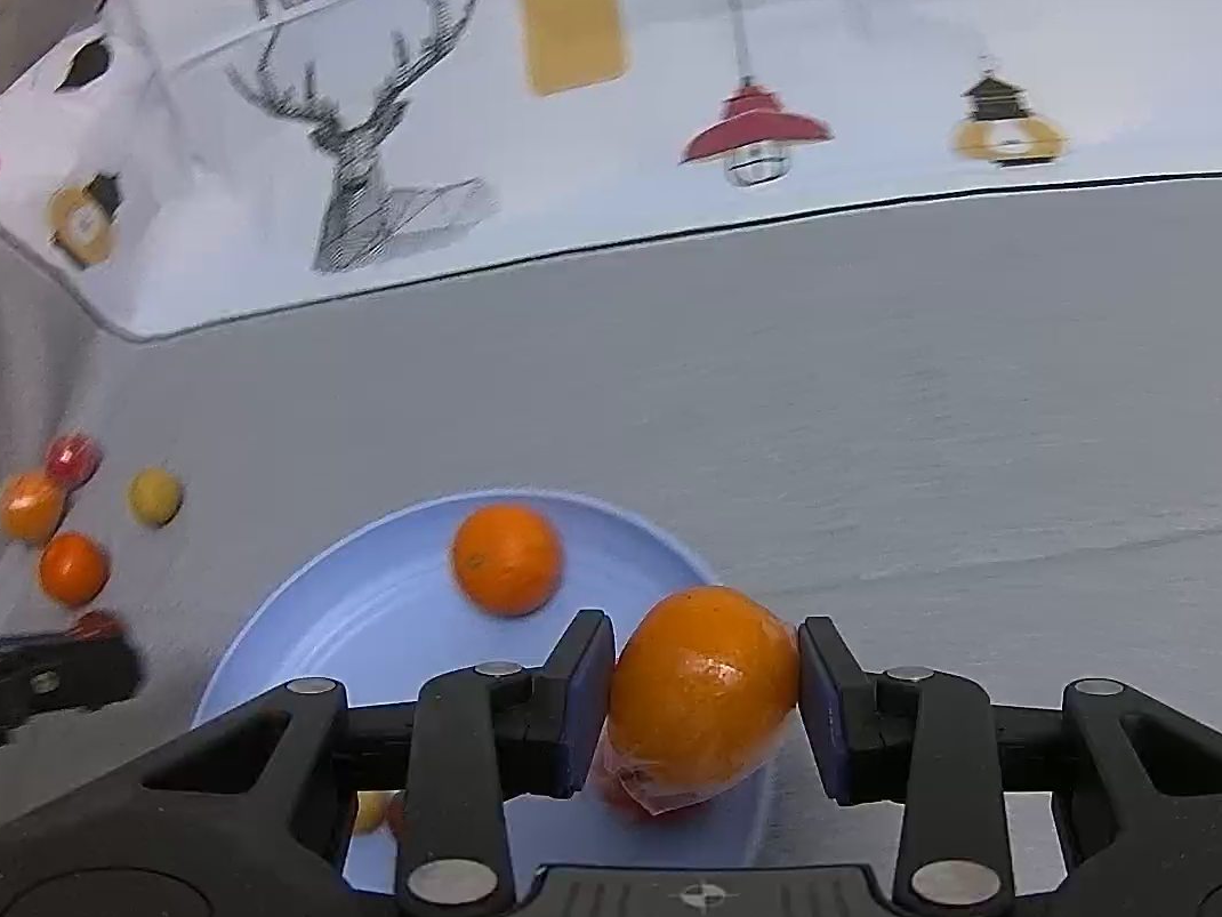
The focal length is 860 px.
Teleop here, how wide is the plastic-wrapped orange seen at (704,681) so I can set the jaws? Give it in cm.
around 2.9 centimetres
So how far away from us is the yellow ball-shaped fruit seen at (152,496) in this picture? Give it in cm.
around 35.1 centimetres
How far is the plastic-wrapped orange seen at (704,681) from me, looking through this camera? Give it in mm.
around 130 millimetres
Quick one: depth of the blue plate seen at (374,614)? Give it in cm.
around 29.4 centimetres
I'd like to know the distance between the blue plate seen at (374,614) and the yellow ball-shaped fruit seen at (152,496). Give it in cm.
around 16.2 centimetres
